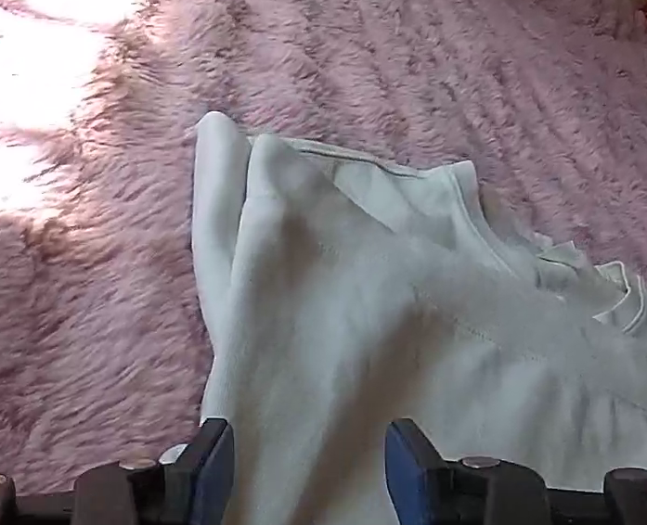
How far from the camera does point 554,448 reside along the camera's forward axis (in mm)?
329

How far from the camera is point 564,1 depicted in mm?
1506

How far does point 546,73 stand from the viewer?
3.067ft

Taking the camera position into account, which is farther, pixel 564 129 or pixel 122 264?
pixel 564 129

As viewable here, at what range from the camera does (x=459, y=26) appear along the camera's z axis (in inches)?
34.45

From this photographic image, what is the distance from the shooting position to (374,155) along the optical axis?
1.469 ft

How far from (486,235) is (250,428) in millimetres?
275

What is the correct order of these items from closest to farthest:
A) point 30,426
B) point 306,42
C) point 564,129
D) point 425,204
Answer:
point 30,426 < point 425,204 < point 306,42 < point 564,129

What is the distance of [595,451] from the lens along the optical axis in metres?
0.34

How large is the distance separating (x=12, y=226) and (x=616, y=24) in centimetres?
166.2

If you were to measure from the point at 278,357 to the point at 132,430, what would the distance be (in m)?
0.07

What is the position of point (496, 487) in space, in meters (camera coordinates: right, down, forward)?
(0.025, 0.033, 0.096)

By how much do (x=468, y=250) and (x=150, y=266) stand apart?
22.8cm

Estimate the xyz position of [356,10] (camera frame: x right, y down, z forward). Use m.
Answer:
(0.035, -0.259, 0.683)

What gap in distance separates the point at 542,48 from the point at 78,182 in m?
0.99

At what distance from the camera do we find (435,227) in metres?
0.43

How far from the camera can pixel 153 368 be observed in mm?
237

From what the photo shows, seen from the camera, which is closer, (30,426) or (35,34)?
(30,426)

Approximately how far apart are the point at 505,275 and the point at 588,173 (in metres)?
0.34

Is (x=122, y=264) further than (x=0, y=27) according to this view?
No

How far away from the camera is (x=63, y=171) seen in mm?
287

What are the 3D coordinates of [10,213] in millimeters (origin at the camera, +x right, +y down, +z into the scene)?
(-123, -19, 254)

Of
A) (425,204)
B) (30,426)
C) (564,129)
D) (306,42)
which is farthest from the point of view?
(564,129)
